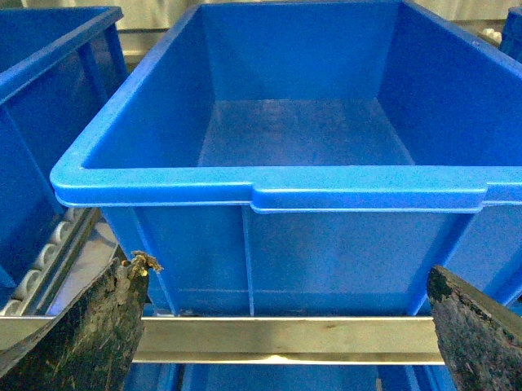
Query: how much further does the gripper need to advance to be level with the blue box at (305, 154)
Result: 38.7 centimeters.
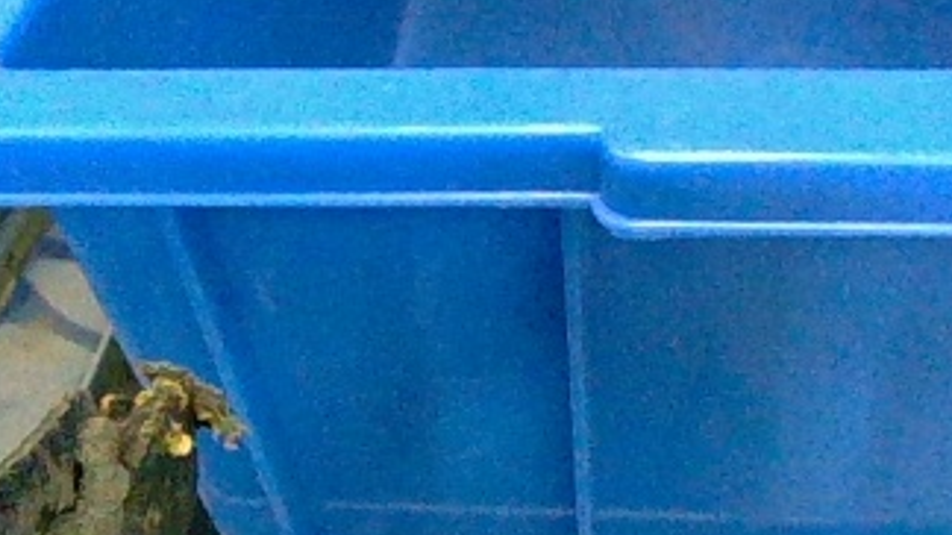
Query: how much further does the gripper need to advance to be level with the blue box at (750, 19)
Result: 39.0 centimeters.
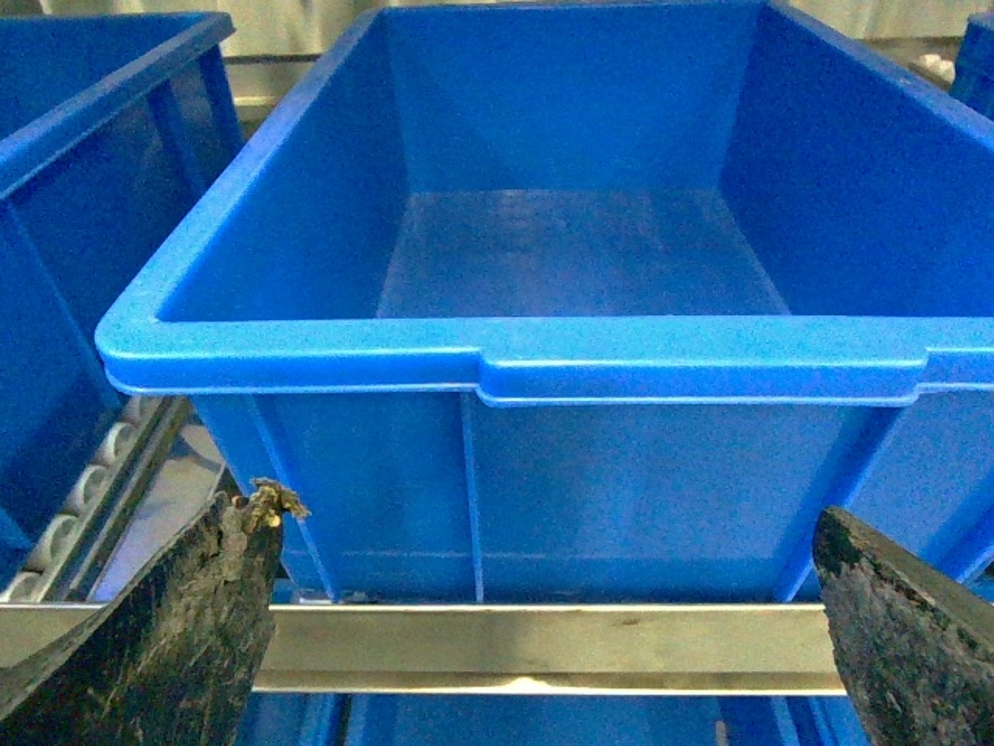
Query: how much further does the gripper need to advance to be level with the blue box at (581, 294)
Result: 39.0 centimeters.
